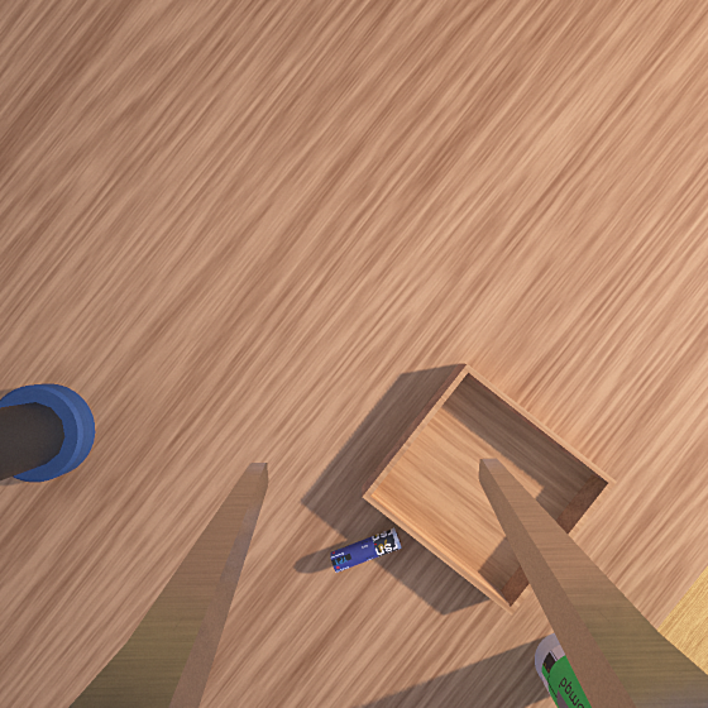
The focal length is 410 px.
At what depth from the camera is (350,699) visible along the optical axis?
15.30 inches

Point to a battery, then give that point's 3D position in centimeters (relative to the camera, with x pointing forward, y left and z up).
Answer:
(366, 550), at (37.2, -1.1, -18.0)

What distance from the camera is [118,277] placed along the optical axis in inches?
15.42

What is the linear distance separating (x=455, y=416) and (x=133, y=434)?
0.309 meters

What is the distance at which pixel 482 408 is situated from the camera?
1.266ft

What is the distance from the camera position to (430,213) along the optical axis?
39.0cm

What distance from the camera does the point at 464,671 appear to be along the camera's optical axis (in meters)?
0.388

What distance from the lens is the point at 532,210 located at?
0.389m

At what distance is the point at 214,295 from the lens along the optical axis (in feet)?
1.283

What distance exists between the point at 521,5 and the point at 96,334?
51.6 centimetres

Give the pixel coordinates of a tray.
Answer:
[453,491]

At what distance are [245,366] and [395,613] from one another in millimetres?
277

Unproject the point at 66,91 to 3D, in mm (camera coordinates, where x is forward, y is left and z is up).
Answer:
(393, 278, 253)

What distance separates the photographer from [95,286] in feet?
1.286

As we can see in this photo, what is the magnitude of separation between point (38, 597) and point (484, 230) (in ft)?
1.821

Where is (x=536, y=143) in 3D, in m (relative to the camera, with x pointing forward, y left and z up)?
(0.390, -0.175, 0.202)
